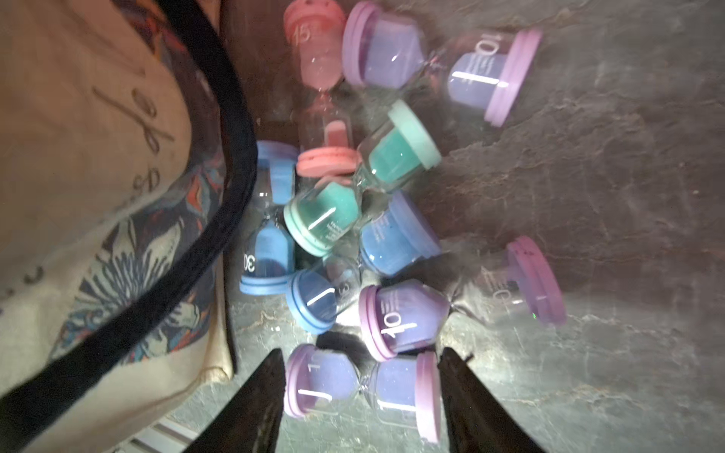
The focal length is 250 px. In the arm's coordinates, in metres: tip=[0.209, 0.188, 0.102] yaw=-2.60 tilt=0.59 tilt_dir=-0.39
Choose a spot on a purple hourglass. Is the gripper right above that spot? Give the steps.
Purple hourglass: pixel (325, 380)
Spot straight below the gripper: (395, 316)
Offset right in the image ~ -0.049 m
Offset up in the image ~ -0.049 m
Image right, in the arm's axes = (cos(yaw), sin(yaw)) = (cos(-2.60), sin(-2.60)) = (-0.857, -0.516)
Image up, in the arm's axes = (-sin(yaw), cos(yaw)) = (0.516, -0.857)
Move = offset right * image right + offset up * image up = -0.049 * (-0.857, -0.516) + (-0.049) * (0.516, -0.857) = (0.017, 0.067) m
New position = tip + move = (0.209, 0.188) + (0.017, 0.067) = (0.226, 0.255) m
Distance to move = sqrt(0.017**2 + 0.067**2) = 0.069 m
Lined up (within 0.02 m)? 0.069 >= 0.02, so no
